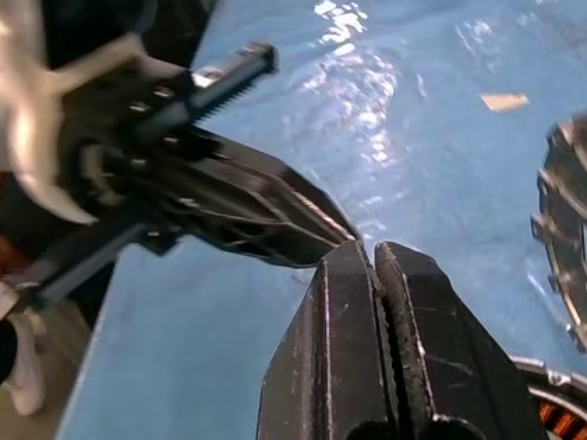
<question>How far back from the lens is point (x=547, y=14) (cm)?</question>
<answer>About 44.9 cm</answer>
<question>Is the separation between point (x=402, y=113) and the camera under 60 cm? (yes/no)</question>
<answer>Yes</answer>
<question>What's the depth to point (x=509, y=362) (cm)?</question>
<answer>About 6.8 cm</answer>
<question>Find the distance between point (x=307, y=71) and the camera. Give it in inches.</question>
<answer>About 20.5 in</answer>
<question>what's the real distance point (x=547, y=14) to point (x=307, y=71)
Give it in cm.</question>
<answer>About 21.4 cm</answer>
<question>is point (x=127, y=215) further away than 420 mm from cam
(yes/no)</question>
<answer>No</answer>
